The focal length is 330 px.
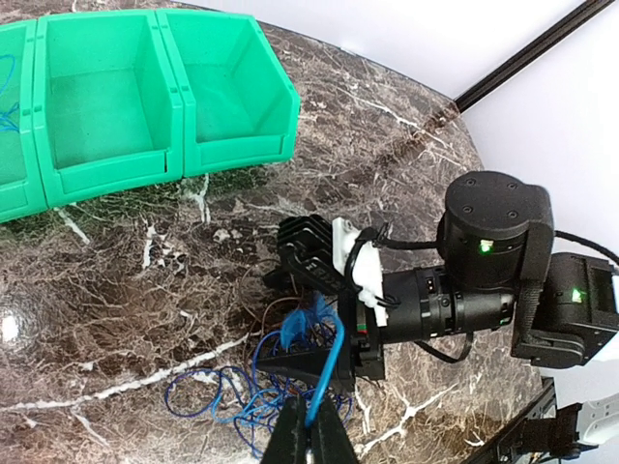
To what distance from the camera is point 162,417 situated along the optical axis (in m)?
0.220

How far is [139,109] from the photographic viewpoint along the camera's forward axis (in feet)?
0.996

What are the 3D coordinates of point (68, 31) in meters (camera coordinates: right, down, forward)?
(-0.223, -0.193, 0.222)

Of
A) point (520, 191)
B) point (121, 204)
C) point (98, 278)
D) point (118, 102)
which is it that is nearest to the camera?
point (520, 191)

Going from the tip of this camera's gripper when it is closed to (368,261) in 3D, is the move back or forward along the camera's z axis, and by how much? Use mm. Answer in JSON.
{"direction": "forward", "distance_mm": 119}

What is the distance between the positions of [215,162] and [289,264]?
0.499ft

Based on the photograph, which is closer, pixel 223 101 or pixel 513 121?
pixel 223 101

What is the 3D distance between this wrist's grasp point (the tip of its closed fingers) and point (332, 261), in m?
0.102

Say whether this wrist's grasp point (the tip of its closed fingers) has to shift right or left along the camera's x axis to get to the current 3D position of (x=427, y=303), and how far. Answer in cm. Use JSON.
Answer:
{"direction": "right", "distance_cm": 8.7}

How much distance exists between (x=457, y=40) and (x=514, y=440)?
78.3 cm

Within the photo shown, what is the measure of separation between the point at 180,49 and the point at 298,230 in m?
0.288

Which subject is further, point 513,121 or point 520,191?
point 513,121

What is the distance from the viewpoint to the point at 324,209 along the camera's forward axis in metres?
0.380

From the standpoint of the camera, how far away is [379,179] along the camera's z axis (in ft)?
1.480

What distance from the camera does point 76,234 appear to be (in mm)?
237

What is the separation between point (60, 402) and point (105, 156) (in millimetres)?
219

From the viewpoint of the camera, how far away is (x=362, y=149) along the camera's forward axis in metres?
0.457

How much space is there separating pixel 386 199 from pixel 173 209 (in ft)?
0.918

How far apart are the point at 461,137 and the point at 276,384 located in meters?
0.646

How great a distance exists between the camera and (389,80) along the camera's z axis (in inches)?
23.14

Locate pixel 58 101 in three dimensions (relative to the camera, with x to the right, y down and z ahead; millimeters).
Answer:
(-248, -134, 257)

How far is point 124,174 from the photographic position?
23.9cm

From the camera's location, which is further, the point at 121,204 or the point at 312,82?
the point at 312,82

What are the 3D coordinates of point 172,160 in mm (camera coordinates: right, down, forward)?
(-108, -61, 260)

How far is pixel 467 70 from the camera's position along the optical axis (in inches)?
26.52

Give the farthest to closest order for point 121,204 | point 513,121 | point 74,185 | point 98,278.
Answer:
point 513,121
point 121,204
point 98,278
point 74,185

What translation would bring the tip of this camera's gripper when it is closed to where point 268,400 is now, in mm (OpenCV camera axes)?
(-32, 94, 176)
